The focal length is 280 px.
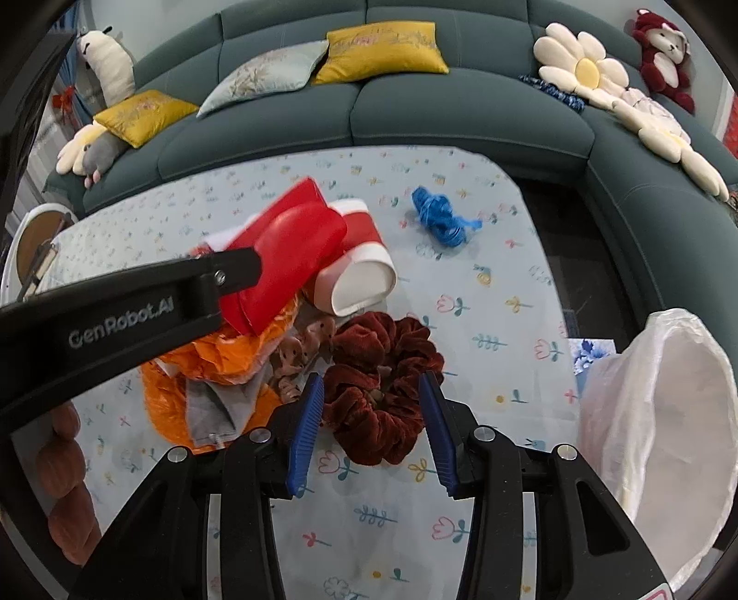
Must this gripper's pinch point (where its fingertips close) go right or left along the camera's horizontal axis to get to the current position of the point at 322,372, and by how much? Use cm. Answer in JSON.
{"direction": "left", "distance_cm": 3.3}

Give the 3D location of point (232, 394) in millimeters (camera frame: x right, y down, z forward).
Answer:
(-82, 50, 151)

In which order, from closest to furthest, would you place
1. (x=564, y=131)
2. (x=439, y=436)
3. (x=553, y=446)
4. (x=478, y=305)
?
(x=439, y=436) → (x=553, y=446) → (x=478, y=305) → (x=564, y=131)

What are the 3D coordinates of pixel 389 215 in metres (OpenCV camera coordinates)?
(0.018, -0.090, 0.259)

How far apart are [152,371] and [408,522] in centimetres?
20.7

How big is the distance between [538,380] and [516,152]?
2.319 ft

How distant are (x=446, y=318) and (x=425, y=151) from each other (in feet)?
0.809

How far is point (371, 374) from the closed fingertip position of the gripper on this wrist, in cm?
2.1

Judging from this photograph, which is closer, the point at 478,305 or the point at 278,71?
the point at 478,305

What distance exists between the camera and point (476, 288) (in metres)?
0.207

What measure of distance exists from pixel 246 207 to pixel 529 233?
0.999 feet

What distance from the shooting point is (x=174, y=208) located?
33.2 centimetres

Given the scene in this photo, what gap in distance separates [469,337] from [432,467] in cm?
8.9

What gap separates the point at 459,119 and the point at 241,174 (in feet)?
1.784

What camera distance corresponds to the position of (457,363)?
179 mm

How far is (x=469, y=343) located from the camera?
18.5 centimetres

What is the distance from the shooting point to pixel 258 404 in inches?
6.51

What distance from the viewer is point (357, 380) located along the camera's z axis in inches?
5.58

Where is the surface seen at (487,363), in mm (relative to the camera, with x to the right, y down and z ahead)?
(77, 34, 176)

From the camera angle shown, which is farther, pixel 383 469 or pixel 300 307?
pixel 300 307

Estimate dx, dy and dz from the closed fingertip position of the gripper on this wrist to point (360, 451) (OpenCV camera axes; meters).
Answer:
(-0.006, 0.034, 0.002)

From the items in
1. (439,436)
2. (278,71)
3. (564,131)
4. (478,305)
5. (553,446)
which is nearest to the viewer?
(439,436)

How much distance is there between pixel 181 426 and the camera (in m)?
0.157

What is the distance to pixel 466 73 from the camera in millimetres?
644

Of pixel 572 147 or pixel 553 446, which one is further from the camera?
pixel 572 147

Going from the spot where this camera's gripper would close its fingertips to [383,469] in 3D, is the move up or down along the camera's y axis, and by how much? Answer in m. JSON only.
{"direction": "down", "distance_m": 0.056}

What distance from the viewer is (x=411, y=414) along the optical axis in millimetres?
143
